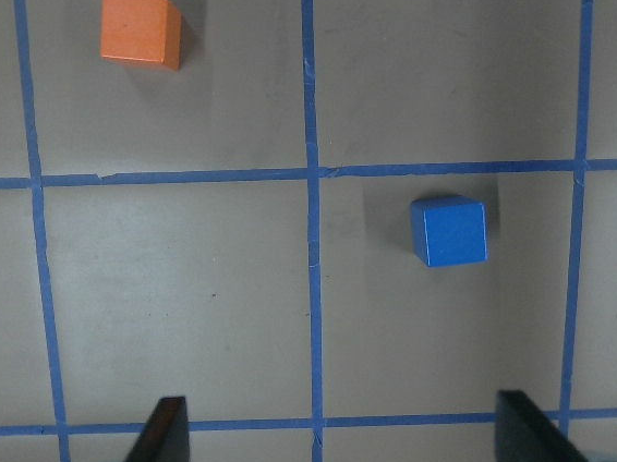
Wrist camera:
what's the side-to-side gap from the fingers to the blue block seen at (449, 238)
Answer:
right by 106 millimeters
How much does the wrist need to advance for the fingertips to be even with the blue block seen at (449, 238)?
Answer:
249 millimeters
